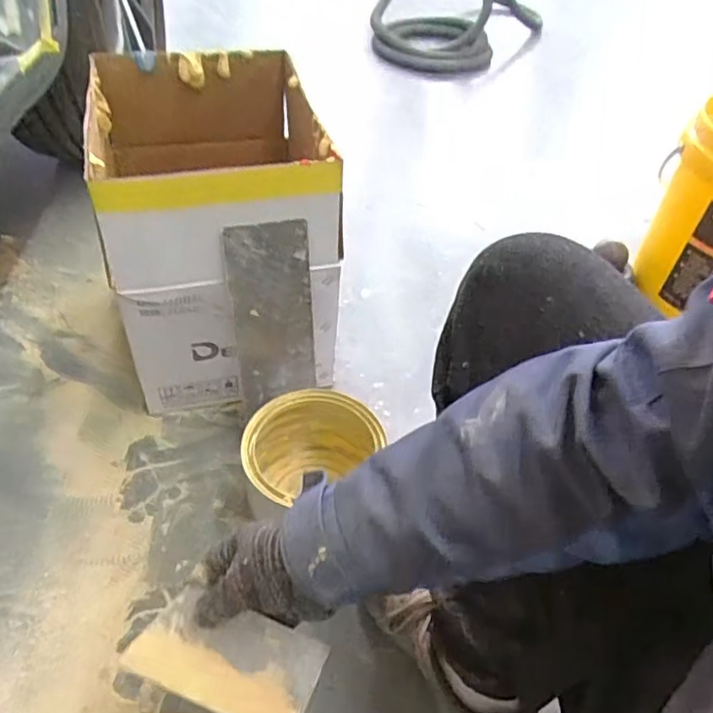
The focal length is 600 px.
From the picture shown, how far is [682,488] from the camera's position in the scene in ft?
0.940

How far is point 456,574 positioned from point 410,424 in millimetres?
482

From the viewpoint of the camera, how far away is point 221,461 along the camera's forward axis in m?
0.801

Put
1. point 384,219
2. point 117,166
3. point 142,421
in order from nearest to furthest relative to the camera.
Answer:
point 142,421 < point 117,166 < point 384,219

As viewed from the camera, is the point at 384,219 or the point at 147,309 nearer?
the point at 147,309

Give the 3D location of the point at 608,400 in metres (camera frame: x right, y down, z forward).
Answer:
(0.139, 0.024, 0.330)

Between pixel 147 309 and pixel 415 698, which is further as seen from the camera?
pixel 147 309

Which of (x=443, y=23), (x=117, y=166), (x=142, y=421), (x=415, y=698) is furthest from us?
(x=443, y=23)

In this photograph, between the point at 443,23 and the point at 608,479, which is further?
the point at 443,23

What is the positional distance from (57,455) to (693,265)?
0.922m

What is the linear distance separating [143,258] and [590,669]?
56.3 centimetres

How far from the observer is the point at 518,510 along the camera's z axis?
0.340 meters

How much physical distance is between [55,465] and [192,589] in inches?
15.94

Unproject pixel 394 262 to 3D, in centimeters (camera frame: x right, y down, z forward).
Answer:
(7.1, -17.4, 110.2)

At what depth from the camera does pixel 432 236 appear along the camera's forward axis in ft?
3.898

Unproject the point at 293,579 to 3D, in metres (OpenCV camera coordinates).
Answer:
(-0.043, 0.153, 0.411)

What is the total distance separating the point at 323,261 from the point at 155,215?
197mm

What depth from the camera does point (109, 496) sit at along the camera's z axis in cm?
74.6

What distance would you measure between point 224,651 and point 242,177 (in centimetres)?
45.2

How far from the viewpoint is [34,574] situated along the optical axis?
67.9cm

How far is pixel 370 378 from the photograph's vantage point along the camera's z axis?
2.978 feet

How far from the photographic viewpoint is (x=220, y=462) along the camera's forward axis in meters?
0.800

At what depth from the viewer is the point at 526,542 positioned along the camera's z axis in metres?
0.347
